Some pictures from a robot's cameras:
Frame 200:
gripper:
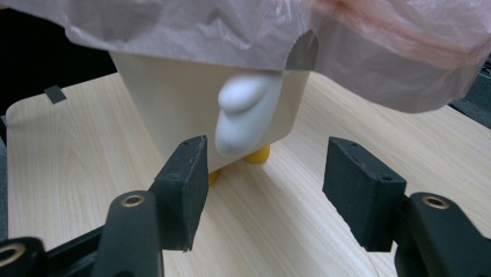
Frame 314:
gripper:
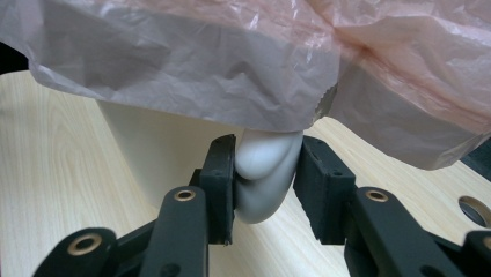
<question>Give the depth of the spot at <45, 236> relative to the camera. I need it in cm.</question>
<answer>24.8 cm</answer>
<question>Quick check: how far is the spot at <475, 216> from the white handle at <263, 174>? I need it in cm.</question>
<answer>42.4 cm</answer>
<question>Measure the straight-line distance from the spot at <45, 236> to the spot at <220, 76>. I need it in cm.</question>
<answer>28.4 cm</answer>
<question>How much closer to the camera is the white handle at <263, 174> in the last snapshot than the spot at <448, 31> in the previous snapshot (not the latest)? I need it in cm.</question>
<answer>2.1 cm</answer>
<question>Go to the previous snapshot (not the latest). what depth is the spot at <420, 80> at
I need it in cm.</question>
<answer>11.7 cm</answer>
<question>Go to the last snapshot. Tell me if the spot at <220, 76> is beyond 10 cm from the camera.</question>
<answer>no</answer>
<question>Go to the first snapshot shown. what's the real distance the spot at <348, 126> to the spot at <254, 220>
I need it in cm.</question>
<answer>20.4 cm</answer>
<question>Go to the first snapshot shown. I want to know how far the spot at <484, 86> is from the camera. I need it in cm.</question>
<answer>150.5 cm</answer>
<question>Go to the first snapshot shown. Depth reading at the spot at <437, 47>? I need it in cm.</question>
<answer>10.7 cm</answer>
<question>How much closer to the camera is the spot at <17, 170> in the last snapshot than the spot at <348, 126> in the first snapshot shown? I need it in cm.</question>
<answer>8.1 cm</answer>
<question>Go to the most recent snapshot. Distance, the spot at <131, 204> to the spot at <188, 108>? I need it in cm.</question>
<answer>24.9 cm</answer>
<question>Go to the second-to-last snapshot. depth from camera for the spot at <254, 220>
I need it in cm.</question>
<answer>27.3 cm</answer>
